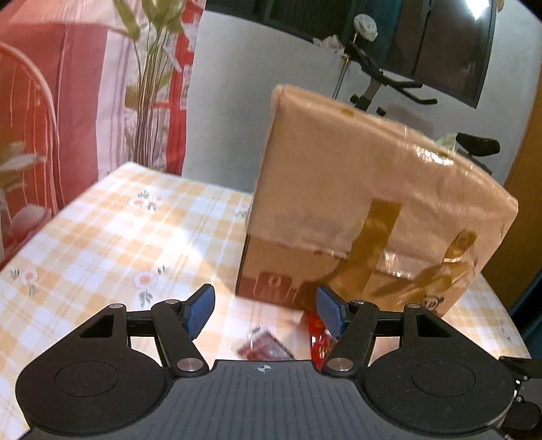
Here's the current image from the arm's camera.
Query: Is the point at (198, 341) nearer than 0.1 metres to the camera or not? (yes/no)
Result: no
Query: Is the point at (298, 146) nearer than 0.3 metres to the camera or not? (yes/no)
Result: yes
Query: Is the point at (329, 89) nearer than 3 metres to the camera or not? (yes/no)
Result: yes
